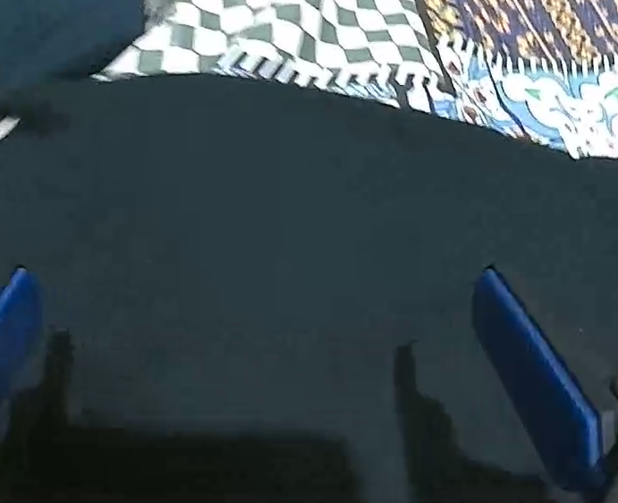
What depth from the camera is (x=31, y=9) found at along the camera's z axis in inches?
10.64

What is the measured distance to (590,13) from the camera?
362mm

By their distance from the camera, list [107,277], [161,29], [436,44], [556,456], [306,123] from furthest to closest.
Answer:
[436,44] > [161,29] > [306,123] > [107,277] > [556,456]

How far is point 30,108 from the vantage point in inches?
8.10

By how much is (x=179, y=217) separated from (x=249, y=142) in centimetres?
4.1

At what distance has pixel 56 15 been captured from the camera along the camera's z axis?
0.880ft

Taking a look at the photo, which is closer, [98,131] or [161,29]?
[98,131]

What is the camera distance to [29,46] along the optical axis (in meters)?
0.260

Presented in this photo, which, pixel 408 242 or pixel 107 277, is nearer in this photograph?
pixel 107 277

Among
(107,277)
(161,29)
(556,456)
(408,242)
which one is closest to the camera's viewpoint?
(556,456)

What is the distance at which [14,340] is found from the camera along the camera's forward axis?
9.6cm

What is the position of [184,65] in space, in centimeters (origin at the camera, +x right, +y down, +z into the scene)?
(-5.8, -8.6, 24.2)

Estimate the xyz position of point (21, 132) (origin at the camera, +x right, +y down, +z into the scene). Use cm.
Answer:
(-11.9, -4.4, 20.1)

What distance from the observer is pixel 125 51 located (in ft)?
0.838

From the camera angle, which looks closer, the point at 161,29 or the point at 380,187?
the point at 380,187

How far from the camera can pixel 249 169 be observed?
0.194 meters

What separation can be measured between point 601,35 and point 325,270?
1.068 feet

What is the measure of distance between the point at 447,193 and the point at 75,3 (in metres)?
0.233

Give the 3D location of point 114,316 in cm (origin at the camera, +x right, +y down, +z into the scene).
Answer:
(-5.8, 2.2, 16.1)

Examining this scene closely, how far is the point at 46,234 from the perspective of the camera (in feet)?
0.573

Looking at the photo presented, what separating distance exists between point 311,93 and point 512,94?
15.4cm

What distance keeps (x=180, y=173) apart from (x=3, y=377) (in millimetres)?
113

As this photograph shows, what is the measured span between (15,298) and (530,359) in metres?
0.098
